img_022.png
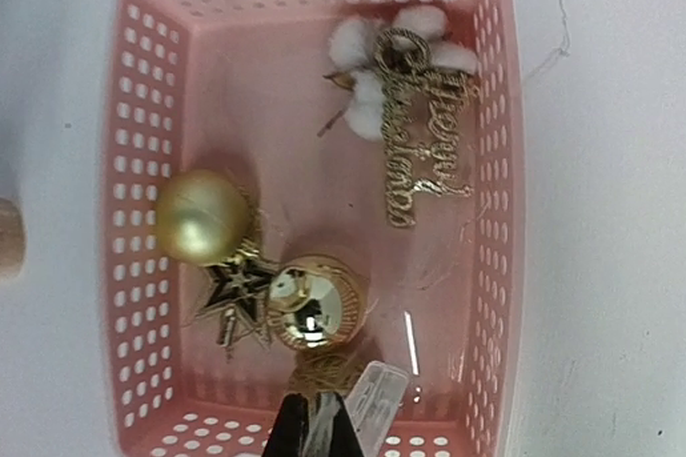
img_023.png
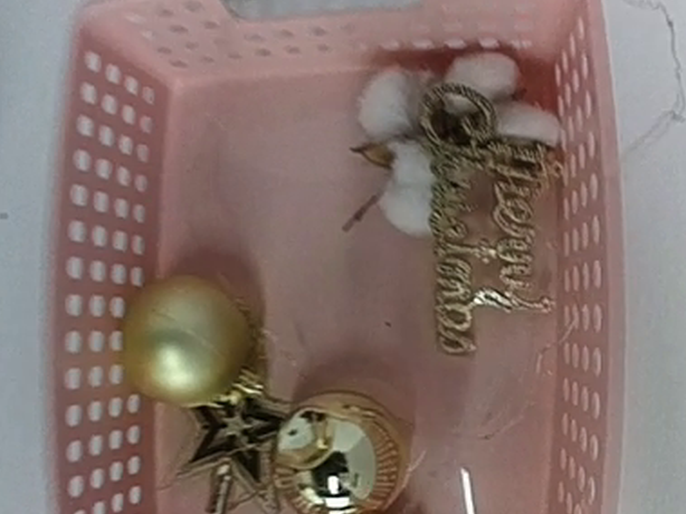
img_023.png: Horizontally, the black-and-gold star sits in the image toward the left.
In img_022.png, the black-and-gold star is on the left.
